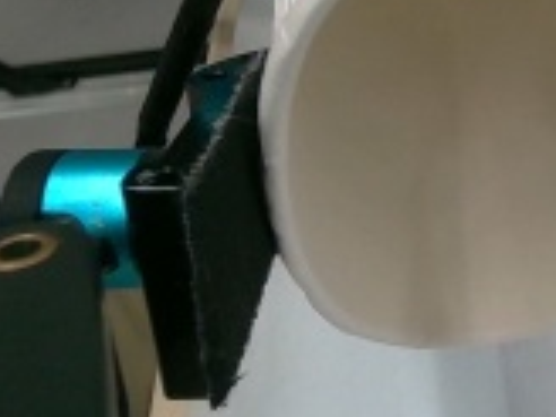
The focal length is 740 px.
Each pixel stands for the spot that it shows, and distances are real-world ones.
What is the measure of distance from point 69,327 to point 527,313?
69 mm

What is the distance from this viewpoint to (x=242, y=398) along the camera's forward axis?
224 millimetres

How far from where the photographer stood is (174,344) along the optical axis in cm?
8.3

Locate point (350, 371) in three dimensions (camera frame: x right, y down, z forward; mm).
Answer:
(22, 47, 220)

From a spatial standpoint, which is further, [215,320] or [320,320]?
[320,320]

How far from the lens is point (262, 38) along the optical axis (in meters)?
0.361

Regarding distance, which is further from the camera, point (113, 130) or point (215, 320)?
point (113, 130)

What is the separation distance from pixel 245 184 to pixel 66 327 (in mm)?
29

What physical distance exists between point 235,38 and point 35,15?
1.520m

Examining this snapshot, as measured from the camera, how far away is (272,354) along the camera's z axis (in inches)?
9.12

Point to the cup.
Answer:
(496,110)

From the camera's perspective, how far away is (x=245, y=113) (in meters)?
0.090

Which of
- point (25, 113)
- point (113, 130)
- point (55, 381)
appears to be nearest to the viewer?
point (55, 381)

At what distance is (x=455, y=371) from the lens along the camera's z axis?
210mm

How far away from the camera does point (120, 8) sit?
5.557 ft

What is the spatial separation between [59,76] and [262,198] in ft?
5.066

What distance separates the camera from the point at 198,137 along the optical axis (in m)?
0.084

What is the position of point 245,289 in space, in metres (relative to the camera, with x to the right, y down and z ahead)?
(-0.003, 0.010, 0.092)
